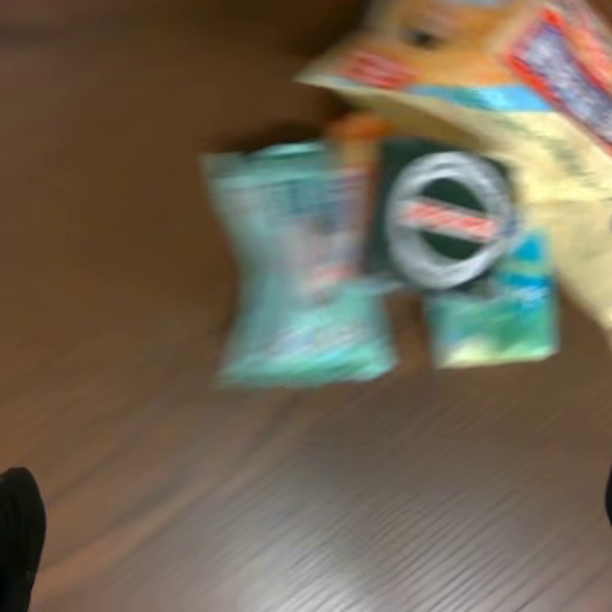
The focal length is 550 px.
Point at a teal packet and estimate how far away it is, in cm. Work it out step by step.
Pixel: (310, 339)
Opposite edges: (288, 144), (310, 385)
Size in the image = √((310 − 288)² + (385 − 144)²) = 242 px
Actual size ≈ 11.9 cm
Depth = focal length × actual size ÷ size in the image = 550 × 11.9 ÷ 242 = 27.0 cm
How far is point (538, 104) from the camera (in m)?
0.237
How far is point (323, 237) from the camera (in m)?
0.257
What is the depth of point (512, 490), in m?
0.303
